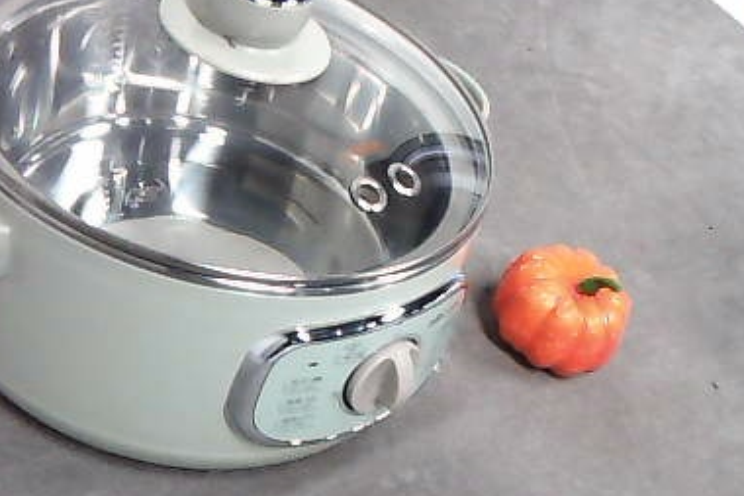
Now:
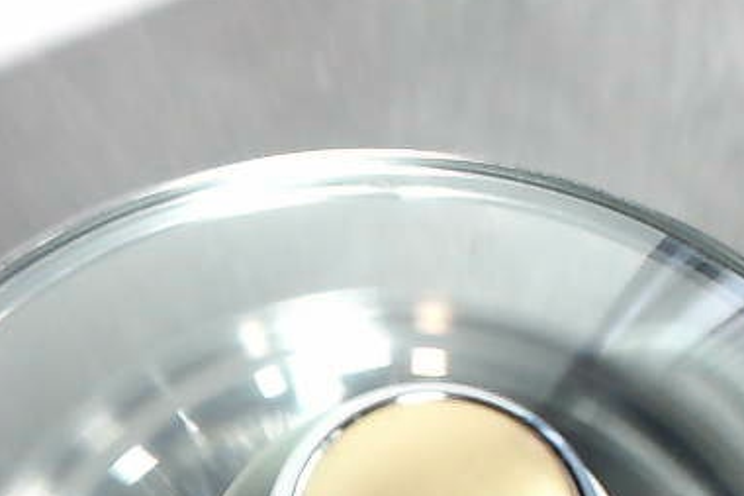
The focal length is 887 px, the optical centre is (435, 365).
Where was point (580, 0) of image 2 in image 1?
out of view
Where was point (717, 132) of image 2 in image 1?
[529, 77]
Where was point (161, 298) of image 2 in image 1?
out of view
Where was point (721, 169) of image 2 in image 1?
[524, 96]
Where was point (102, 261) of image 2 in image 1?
out of view
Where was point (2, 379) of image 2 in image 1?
out of view
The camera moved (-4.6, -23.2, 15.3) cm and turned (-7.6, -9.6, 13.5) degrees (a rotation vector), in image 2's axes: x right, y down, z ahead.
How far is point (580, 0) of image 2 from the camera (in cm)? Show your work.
Match in image 1: out of view, so can't triangulate
Depth ≈ 64.4 cm
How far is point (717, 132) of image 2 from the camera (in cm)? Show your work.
Match in image 1: (529, 77)
Lens distortion: small
With the camera's turn undone = (529, 77) rotated by (7.6, 9.6, -13.5) degrees = (600, -103)
Shift in y = -103 − 132 = -235 px
Pixels from centre = -103 − 365 = -468 px
Depth = (focal length × move down − pixels from centre × move ahead) ÷ shift = (887 × (-23.2) − (-468) × 15.3) ÷ (-235) = (-20578.4 − (-7160.4)) ÷ (-235) = -13418 ÷ (-235) = 57.1 cm
